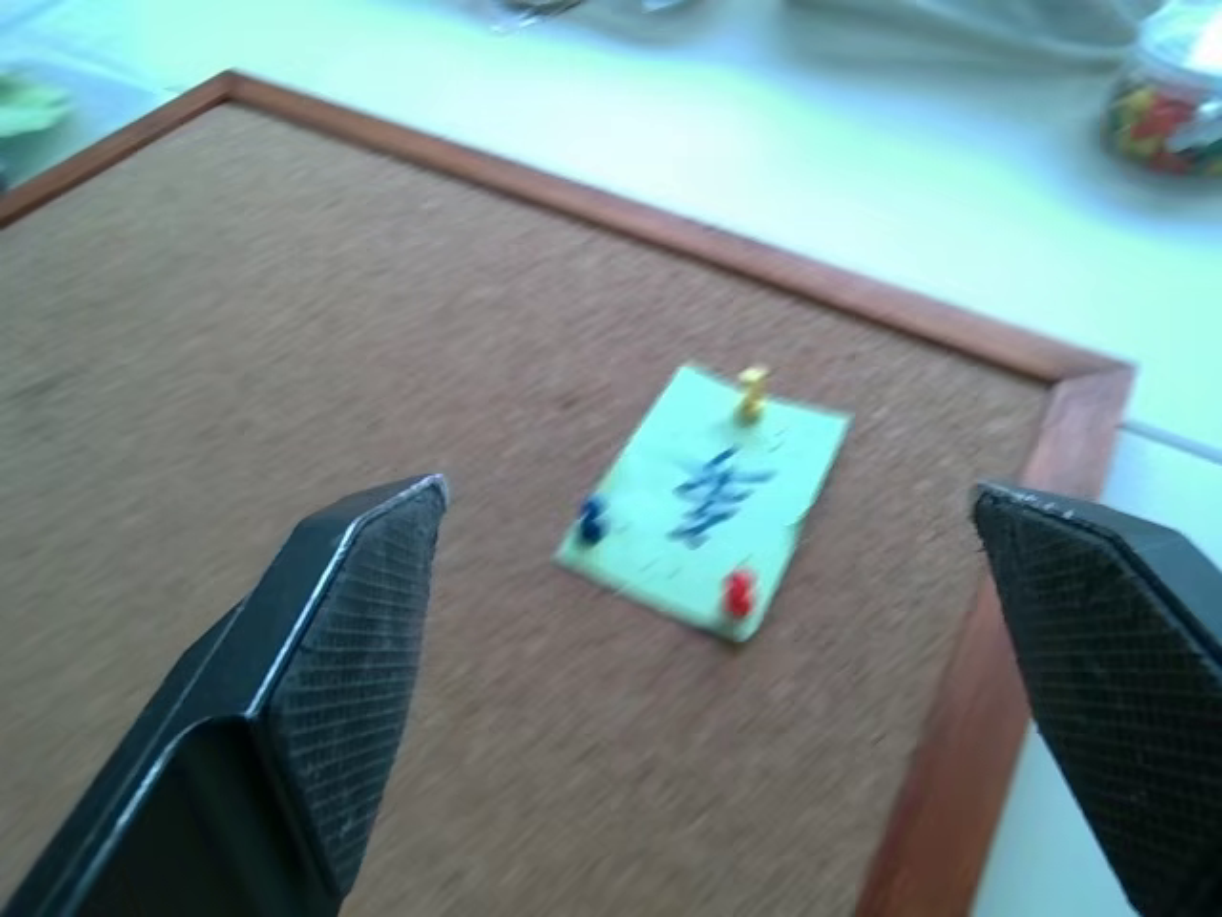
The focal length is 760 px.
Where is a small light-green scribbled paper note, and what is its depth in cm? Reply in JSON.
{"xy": [707, 495], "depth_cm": 19.7}
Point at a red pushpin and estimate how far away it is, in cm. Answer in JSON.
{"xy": [739, 581], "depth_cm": 17.9}
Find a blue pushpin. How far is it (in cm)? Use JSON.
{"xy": [592, 526], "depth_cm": 19.3}
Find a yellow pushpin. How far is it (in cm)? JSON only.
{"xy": [753, 377], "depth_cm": 21.7}
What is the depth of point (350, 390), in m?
0.227
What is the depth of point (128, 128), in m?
0.325
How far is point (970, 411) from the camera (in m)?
0.209
